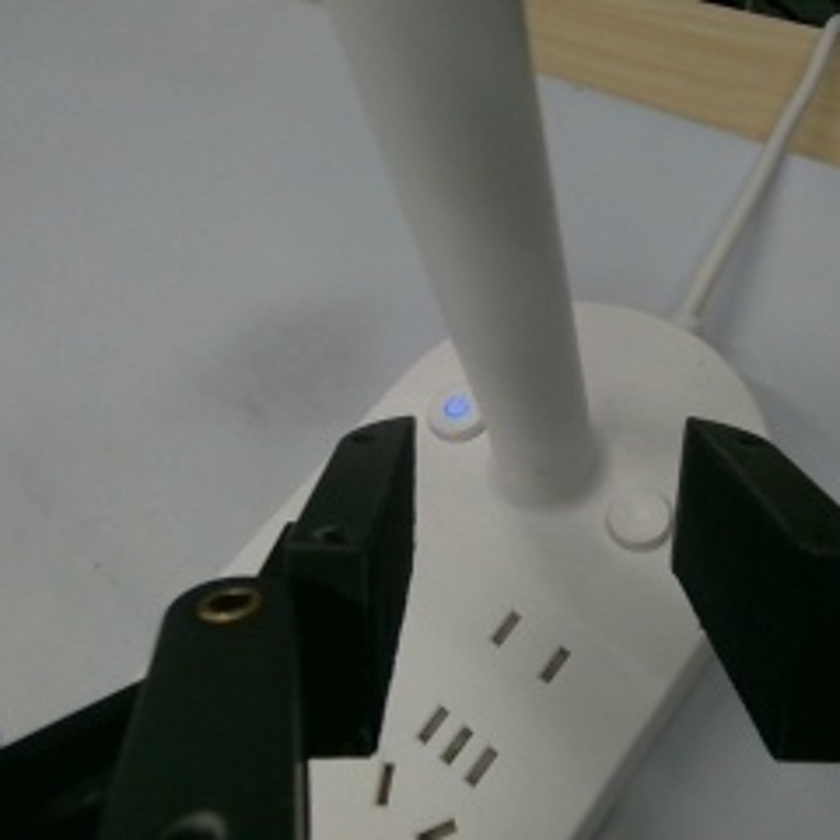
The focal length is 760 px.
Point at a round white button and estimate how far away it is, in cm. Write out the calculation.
Location: (638, 516)
Endpoints: (638, 491), (638, 551)
Span in pixels = 551 - 491 = 60 px
Actual span: about 1.3 cm
Distance from the camera = focal length * actual span / span in pixels = 760 * 1.3 / 60 = 16.5 cm
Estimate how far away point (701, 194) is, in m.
0.25
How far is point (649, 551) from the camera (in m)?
0.16
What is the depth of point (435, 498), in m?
0.18
